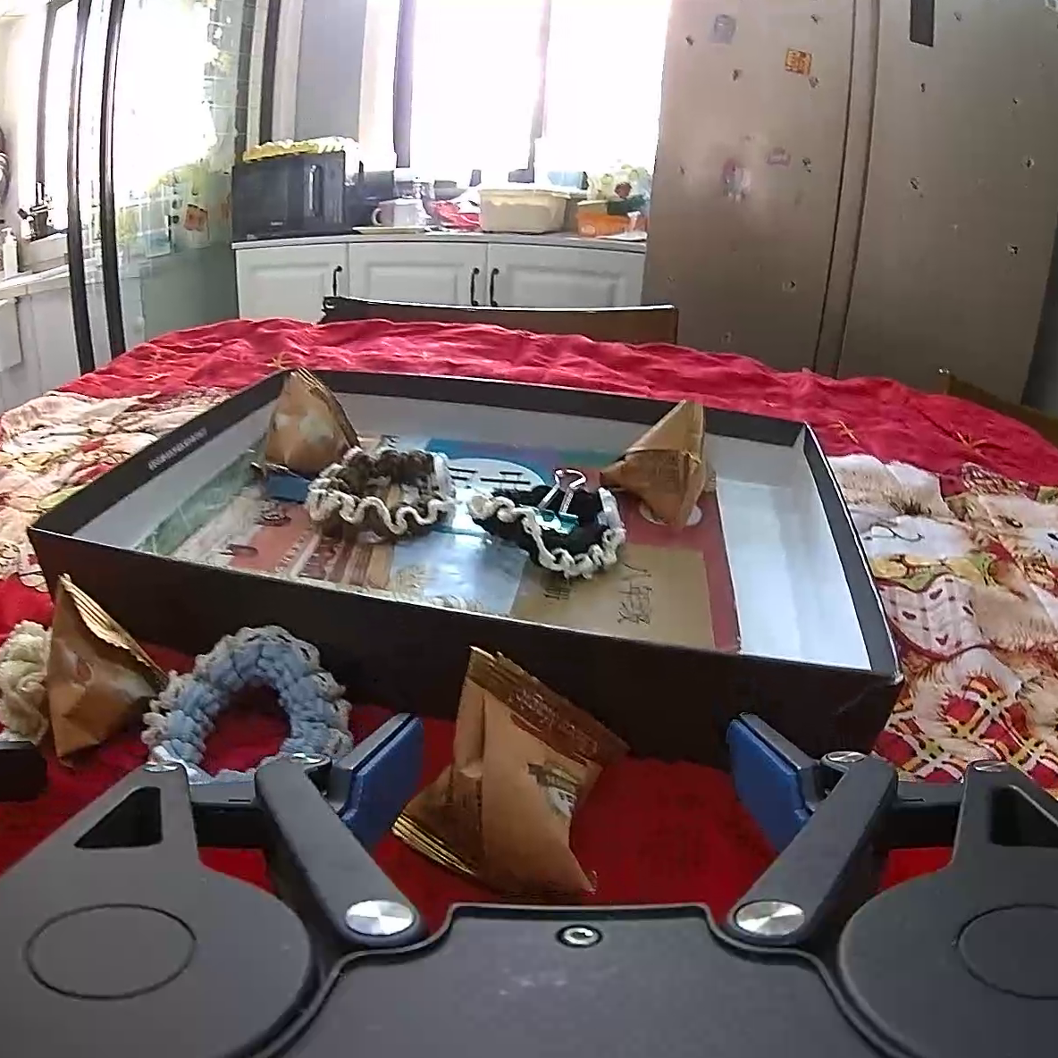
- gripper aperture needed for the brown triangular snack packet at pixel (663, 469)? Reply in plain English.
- The width across the brown triangular snack packet at pixel (663, 469) works out to 1.4 inches.
